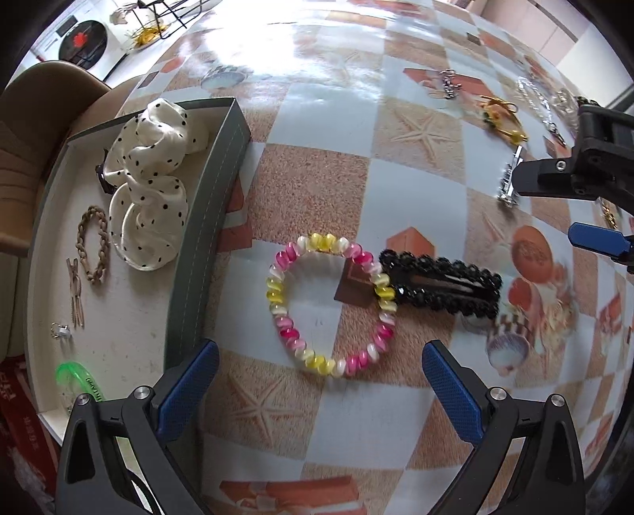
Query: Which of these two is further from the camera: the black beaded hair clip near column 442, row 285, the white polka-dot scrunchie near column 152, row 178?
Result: the black beaded hair clip
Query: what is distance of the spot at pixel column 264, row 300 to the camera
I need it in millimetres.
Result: 128 mm
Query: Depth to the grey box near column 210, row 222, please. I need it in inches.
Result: 4.5 in
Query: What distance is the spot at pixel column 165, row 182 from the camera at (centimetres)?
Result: 10.0 cm
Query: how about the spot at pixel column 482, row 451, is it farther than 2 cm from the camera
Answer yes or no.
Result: yes
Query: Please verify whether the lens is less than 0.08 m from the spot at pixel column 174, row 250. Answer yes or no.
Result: no
